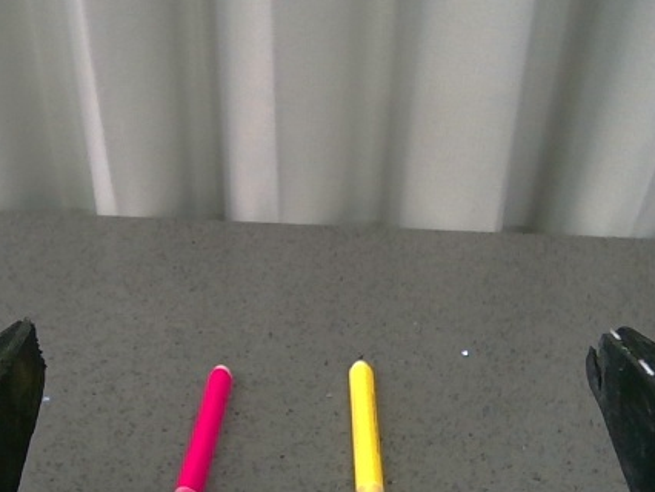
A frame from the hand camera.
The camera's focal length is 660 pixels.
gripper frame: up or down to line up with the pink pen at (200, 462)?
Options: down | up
down
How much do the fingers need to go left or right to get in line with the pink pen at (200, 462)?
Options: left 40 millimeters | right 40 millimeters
left 40 millimeters
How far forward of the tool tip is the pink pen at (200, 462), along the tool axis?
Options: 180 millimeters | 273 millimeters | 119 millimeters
180 millimeters
